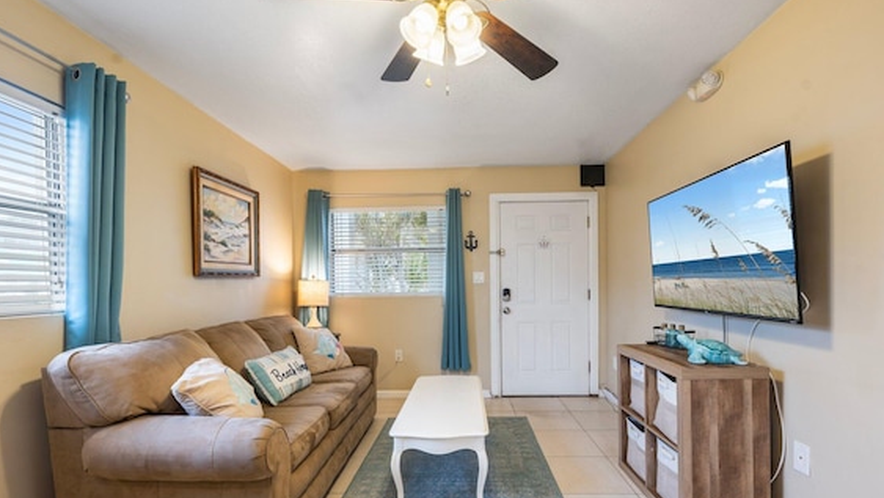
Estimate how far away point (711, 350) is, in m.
1.813
